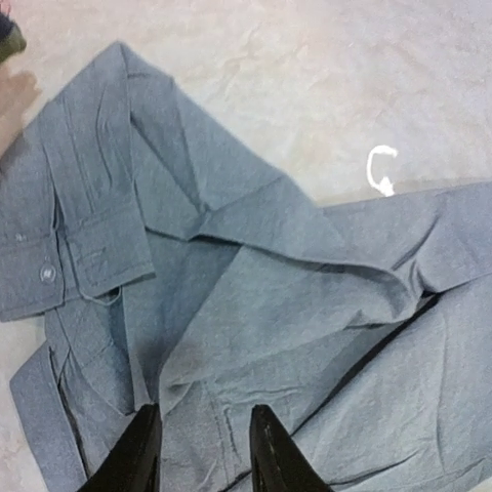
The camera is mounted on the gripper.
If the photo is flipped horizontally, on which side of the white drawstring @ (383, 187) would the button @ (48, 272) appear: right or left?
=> Right.
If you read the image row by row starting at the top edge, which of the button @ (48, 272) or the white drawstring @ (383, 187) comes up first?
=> The white drawstring.
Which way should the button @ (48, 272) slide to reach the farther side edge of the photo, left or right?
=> Right.
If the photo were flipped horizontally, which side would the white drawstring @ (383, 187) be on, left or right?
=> Left.
